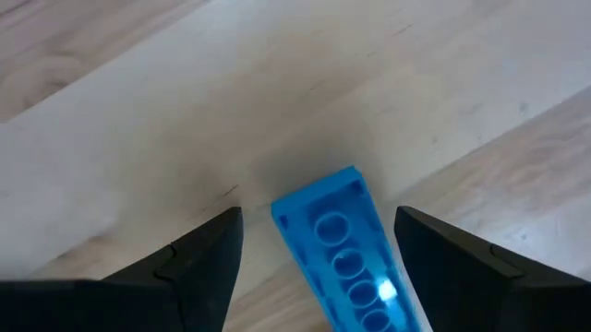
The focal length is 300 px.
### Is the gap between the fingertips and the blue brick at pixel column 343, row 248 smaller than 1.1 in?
Yes

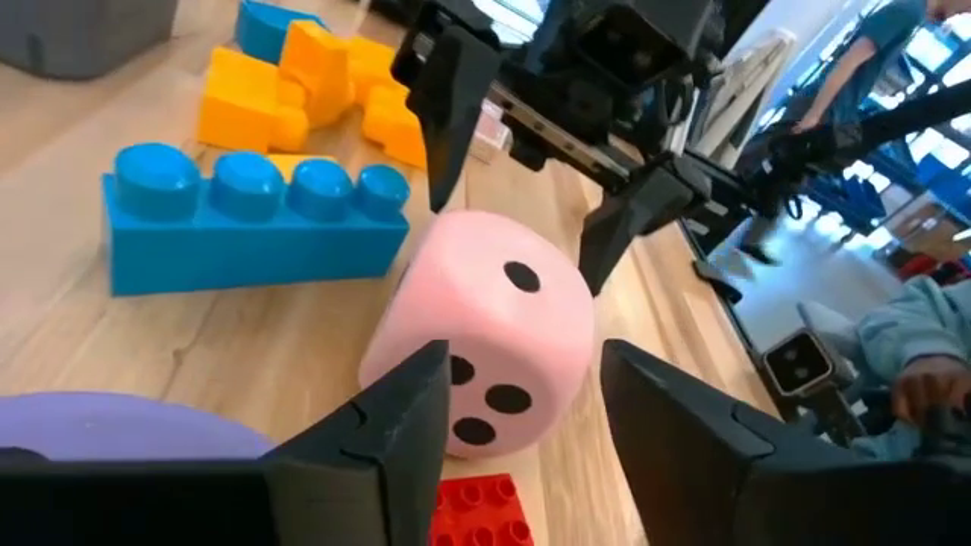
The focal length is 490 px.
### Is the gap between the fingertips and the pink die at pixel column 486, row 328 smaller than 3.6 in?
Yes

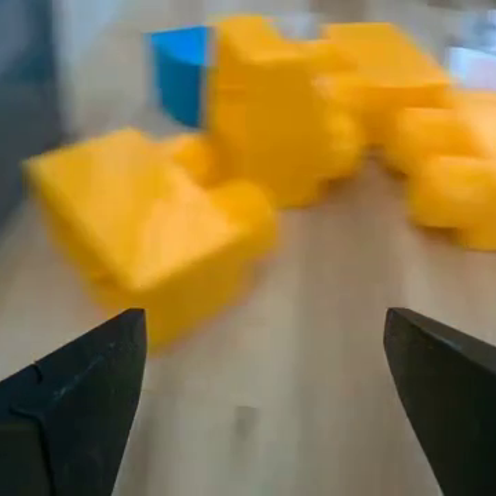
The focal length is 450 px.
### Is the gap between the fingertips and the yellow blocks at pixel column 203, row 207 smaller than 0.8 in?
No

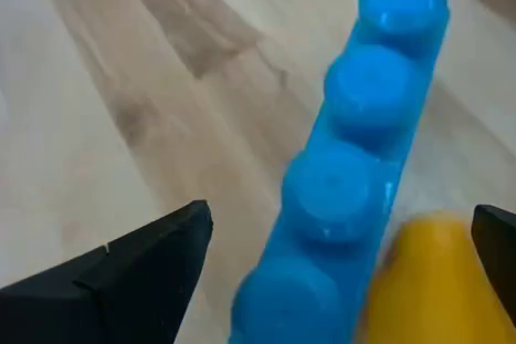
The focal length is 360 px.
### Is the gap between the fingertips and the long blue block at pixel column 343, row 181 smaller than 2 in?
Yes

